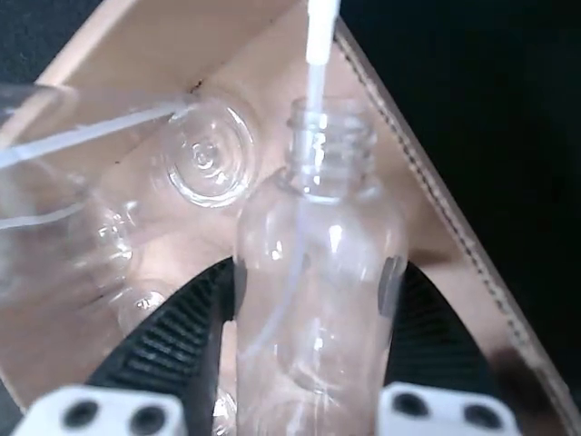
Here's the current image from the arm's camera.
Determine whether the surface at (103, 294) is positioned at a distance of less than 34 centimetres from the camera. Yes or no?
Yes.
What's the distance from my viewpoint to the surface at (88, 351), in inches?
About 6.5 inches.
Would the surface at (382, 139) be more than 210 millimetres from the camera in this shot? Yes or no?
No.
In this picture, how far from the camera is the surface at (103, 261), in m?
About 0.186 metres.
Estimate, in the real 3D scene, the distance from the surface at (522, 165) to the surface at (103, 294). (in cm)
About 17.1 centimetres.
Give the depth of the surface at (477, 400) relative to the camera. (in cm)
About 7.8 centimetres.
